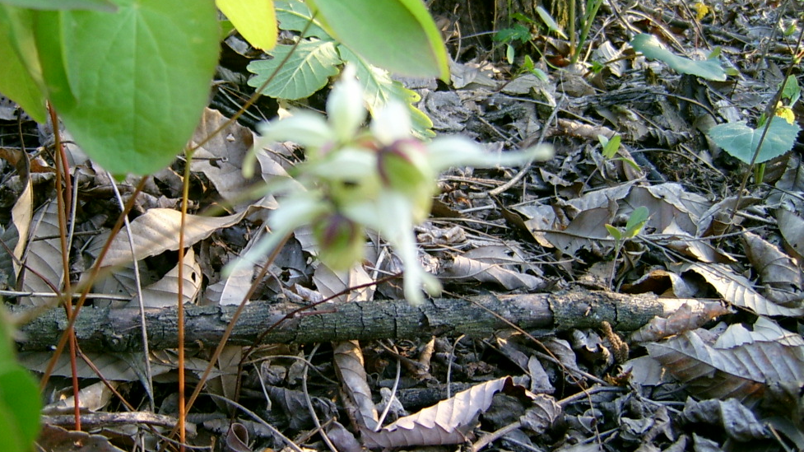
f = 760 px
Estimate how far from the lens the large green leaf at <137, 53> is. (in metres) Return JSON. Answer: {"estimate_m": 0.194}
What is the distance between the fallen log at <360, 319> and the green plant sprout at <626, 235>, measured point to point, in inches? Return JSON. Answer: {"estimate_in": 6.5}
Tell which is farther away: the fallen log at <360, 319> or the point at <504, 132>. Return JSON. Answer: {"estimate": "point at <504, 132>"}
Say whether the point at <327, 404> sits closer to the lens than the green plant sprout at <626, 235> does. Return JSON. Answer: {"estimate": true}
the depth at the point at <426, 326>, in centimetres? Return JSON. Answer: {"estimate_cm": 34.7}
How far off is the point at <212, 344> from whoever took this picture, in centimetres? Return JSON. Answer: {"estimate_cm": 32.6}
